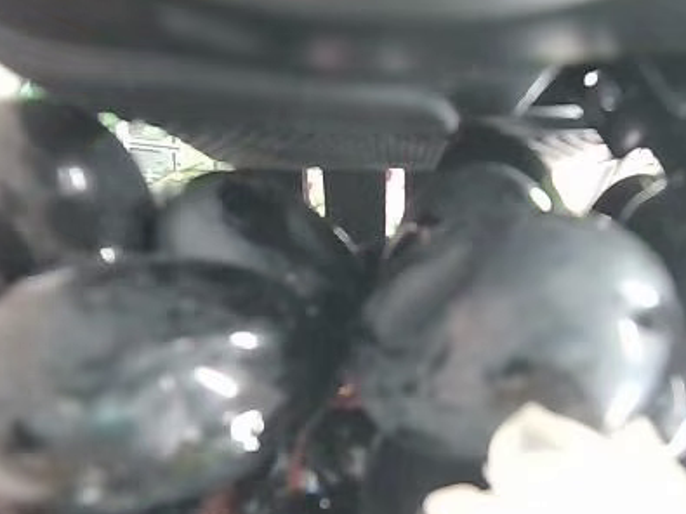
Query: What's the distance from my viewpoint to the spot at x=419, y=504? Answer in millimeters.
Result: Depth: 53 millimeters.
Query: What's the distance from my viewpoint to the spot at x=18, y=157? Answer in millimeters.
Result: Depth: 73 millimeters.
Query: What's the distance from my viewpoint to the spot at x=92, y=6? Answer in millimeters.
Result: Depth: 47 millimeters.
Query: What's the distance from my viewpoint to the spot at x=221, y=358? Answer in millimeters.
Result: Depth: 58 millimeters.
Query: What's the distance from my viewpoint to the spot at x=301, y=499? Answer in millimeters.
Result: Depth: 66 millimeters.
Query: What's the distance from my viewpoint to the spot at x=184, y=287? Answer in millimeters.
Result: Depth: 62 millimeters.
